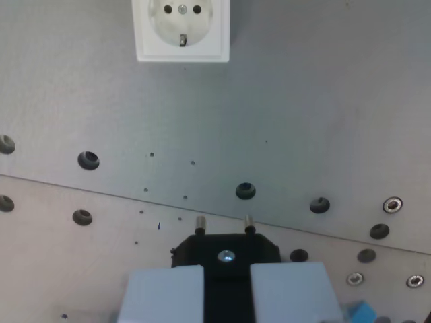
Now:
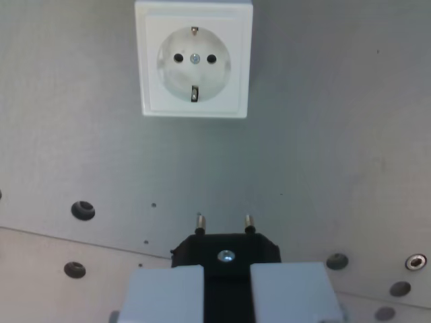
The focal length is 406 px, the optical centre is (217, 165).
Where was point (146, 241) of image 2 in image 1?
[146, 189]
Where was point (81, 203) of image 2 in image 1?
[87, 153]
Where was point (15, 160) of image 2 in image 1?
[27, 113]
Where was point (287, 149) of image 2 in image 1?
[270, 98]
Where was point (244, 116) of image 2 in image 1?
[227, 60]
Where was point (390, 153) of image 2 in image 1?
[363, 100]
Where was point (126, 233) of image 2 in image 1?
[128, 182]
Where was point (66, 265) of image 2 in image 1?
[74, 213]
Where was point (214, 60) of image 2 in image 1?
[199, 11]
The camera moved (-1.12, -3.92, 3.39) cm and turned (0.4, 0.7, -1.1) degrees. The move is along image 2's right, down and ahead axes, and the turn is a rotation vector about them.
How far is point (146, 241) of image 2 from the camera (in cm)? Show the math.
Same point in image 1: (146, 189)
Lens distortion: small
Corrected for the turn = (146, 189) rotated by (-0.4, -0.7, 1.1) degrees = (140, 190)
Parallax in y = 190 - 241 = -51 px
Pixels from centre = 190 - 165 = 25 px
Depth = (focal length * move down - pixels from centre * move ahead) / parallax = (406 * (-3.92) - 25 * 3.39) / (-51) = (-1591.52 - 84.75) / (-51) = -1676.27 / (-51) = 32.9 cm
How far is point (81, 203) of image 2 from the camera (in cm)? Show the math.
Same point in image 1: (87, 153)
Lens distortion: small
Corrected for the turn = (87, 153) rotated by (-0.4, -0.7, 1.1) degrees = (82, 153)
Parallax in y = 153 - 203 = -50 px
Pixels from centre = 153 - 165 = -12 px
Depth = (focal length * move down - pixels from centre * move ahead) / parallax = (406 * (-3.92) - (-12) * 3.39) / (-50) = (-1591.52 - (-40.68)) / (-50) = -1550.84 / (-50) = 31.0 cm
